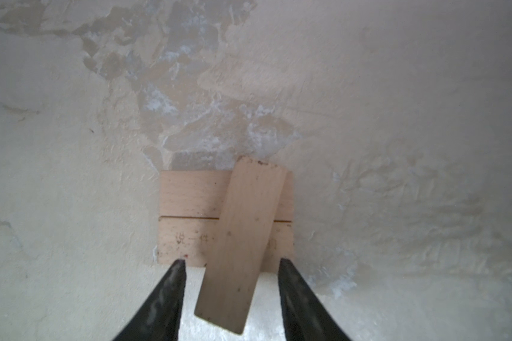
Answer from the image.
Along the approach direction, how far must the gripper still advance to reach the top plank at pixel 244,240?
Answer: roughly 0.7 cm
